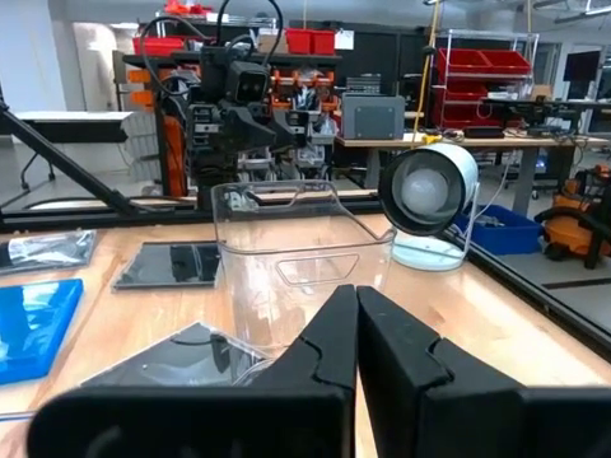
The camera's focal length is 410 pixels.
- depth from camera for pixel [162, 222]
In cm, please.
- 72.3 centimetres
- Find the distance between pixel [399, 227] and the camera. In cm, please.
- 52.5 centimetres
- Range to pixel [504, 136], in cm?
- 267.4 centimetres
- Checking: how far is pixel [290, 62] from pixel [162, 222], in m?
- 1.771 metres
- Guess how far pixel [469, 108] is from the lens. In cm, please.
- 466.0 centimetres
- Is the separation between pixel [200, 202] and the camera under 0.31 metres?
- No
